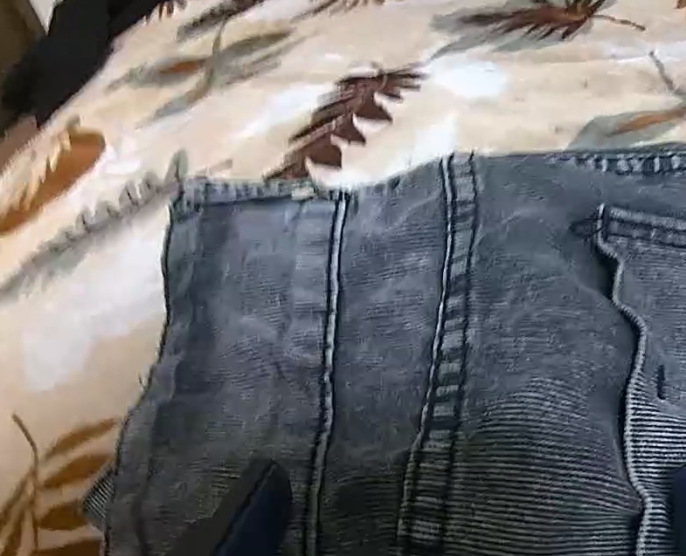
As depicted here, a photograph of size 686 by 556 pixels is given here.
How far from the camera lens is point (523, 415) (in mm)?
114

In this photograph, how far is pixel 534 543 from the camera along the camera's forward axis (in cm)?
9.5

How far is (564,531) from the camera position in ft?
0.311

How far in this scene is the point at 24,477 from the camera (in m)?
0.197

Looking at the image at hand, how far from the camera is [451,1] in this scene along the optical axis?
41.5 cm

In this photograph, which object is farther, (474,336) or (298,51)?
(298,51)

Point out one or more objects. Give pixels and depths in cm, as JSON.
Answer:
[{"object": "black garment", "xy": [100, 10], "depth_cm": 59.7}]

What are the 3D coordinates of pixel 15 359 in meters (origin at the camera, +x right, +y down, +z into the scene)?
(-0.187, 0.039, 0.258)

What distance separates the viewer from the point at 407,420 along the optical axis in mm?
126

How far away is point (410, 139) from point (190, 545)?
0.743ft

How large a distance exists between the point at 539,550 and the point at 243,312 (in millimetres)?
114

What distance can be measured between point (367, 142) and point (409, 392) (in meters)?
0.175

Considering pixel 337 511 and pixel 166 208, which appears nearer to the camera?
pixel 337 511

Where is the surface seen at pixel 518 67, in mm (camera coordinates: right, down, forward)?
(100, -130, 295)

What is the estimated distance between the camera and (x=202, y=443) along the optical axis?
144mm

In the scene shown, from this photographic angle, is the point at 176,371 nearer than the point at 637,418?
No

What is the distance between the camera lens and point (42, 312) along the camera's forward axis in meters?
0.277

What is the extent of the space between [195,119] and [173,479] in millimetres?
285
